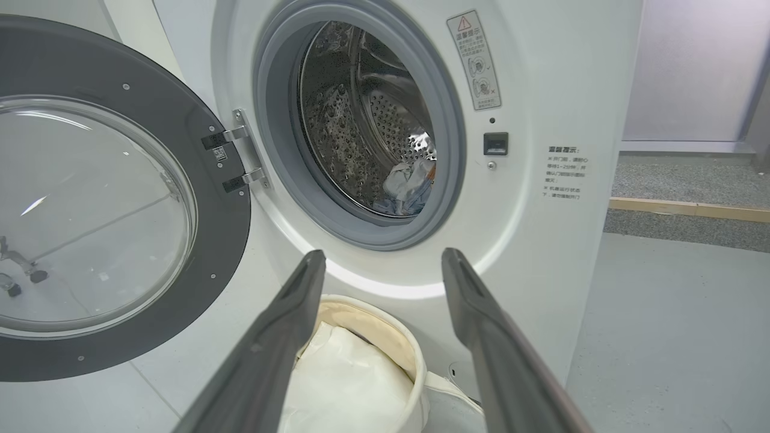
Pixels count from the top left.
Q: Please estimate the real-world length of the warning sticker located at column 568, row 167, taking its longest visible dimension. I need it in cm. Format: JSON
A: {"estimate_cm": 4.3}
Q: Which of the two, the warning sticker located at column 568, row 167 or the wooden strip located at column 662, row 206, is further from the camera? Format: JSON
A: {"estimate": "wooden strip"}
